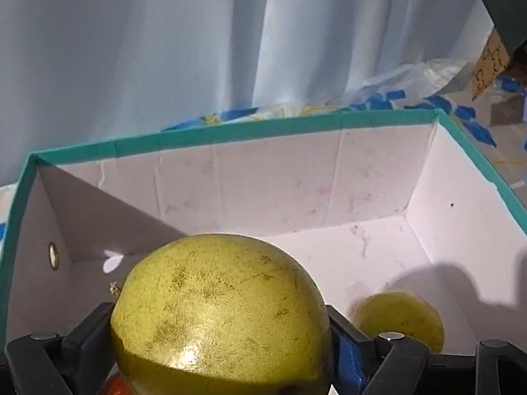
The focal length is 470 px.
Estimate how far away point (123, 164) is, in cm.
29.6
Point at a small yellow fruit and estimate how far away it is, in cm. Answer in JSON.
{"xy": [397, 310], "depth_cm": 24.9}
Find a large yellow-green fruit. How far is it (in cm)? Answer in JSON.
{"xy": [219, 322], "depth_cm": 10.4}
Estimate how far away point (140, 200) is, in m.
0.320
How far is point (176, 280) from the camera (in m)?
0.113
